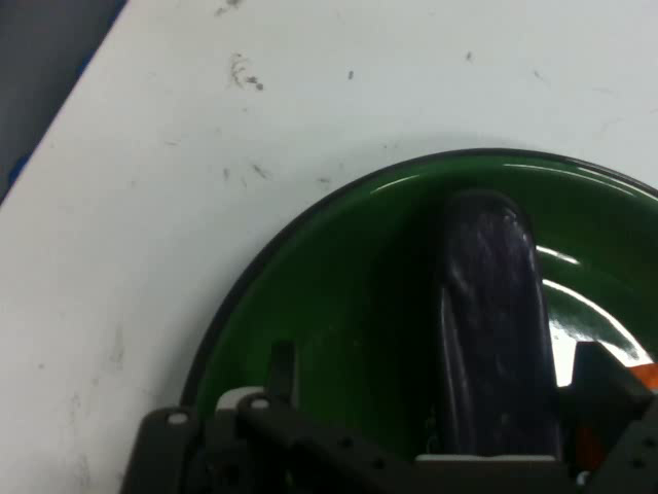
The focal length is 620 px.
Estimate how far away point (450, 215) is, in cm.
20.8
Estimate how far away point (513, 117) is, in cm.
26.9
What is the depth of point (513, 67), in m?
0.277
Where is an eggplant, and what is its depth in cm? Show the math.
Location: (494, 329)
Opposite edges: (438, 323), (548, 324)
Size in the image = √((548 - 438)² + (324 - 323)²) = 110 px
Physical size ≈ 3.4 cm
Distance from the camera = focal length × physical size / size in the image = 620 × 3.4 / 110 = 19.2 cm
